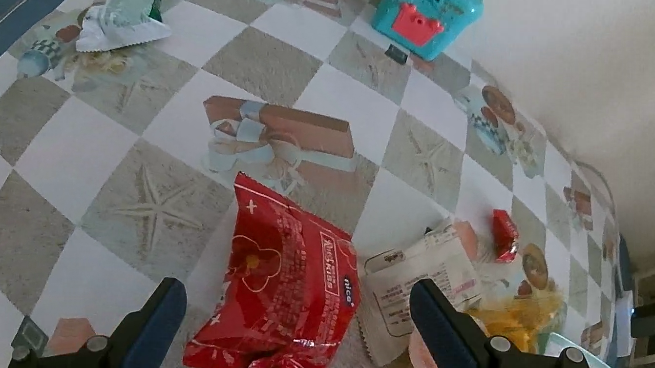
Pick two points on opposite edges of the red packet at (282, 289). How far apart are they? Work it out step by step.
Physical size ≈ 5.6 cm
Opposite edges: (227, 273), (355, 311)
Apparent size = √((355 − 227)² + (311 − 273)²) = 134 px
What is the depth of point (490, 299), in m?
0.176
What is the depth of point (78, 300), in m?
0.114
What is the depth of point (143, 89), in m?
0.161
